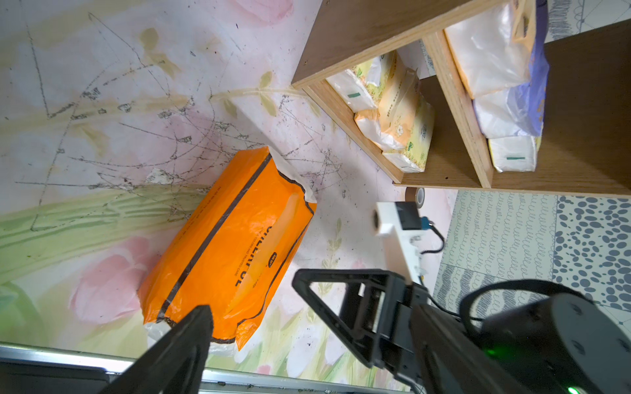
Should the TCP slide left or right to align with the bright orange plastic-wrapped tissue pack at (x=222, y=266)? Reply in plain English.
The bright orange plastic-wrapped tissue pack at (x=222, y=266) lies to the gripper's left.
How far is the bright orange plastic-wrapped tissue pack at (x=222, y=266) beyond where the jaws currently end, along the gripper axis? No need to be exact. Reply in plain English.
Depth-wise, along the approach, the bright orange plastic-wrapped tissue pack at (x=222, y=266) lies in front of the fingers by 0.07 m.
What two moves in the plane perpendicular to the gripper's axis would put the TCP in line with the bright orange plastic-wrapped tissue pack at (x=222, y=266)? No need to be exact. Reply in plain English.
The in-plane displacement from the gripper axis to the bright orange plastic-wrapped tissue pack at (x=222, y=266) amounts to 0.07 m left and 0.04 m down.
